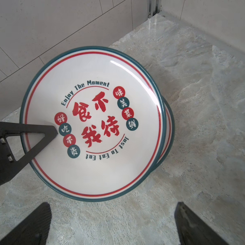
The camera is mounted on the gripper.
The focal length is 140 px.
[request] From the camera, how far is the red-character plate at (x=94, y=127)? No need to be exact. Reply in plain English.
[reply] The red-character plate at (x=94, y=127) lies at roughly 0.20 meters from the camera.
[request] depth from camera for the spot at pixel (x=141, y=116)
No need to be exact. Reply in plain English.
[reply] The distance between the lens and the spot at pixel (x=141, y=116) is 0.20 meters.
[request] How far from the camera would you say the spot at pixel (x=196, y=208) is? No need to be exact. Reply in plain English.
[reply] The spot at pixel (x=196, y=208) is at a depth of 0.22 meters.
